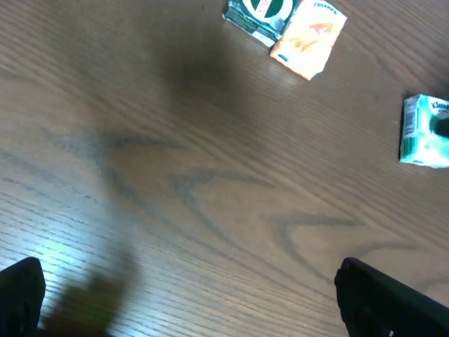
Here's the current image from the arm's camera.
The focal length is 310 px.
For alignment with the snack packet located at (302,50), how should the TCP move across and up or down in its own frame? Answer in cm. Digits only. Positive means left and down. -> [-11.4, -4.7]
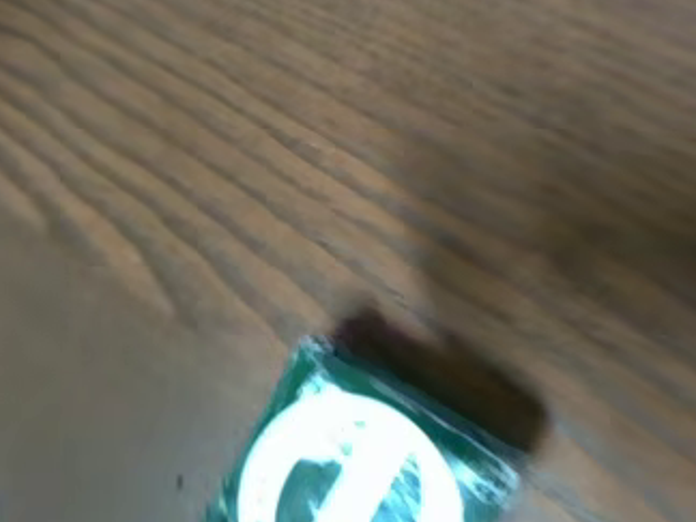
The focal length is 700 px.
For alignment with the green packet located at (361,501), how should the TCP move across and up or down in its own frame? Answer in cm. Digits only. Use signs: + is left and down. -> [-0.8, 5.5]
